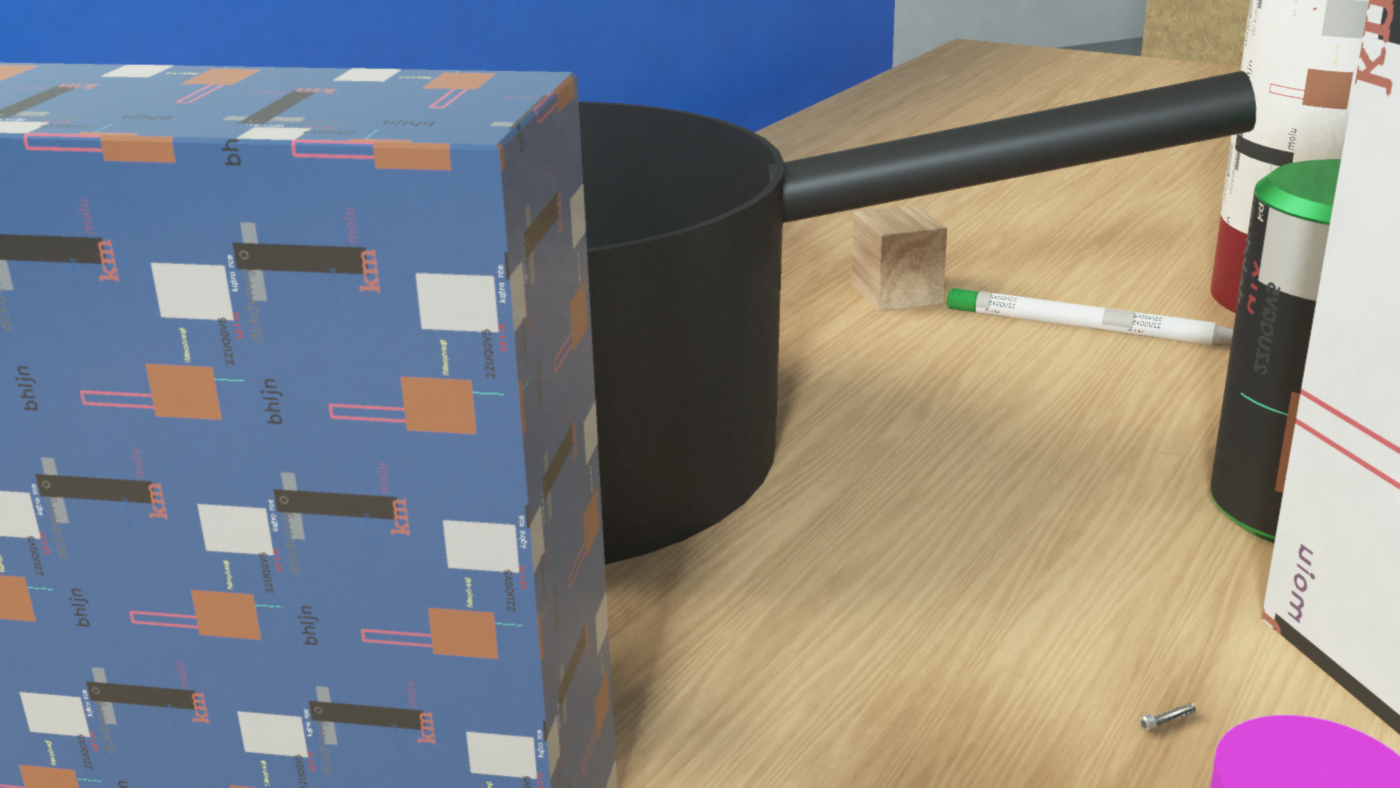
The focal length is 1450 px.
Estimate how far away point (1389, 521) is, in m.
0.399
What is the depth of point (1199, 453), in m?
0.564
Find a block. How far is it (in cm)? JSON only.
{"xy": [898, 257], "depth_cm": 69.3}
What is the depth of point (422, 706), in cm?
31.1
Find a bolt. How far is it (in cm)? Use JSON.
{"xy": [1165, 717], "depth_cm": 41.3}
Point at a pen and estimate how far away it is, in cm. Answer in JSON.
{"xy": [1089, 317], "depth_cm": 67.2}
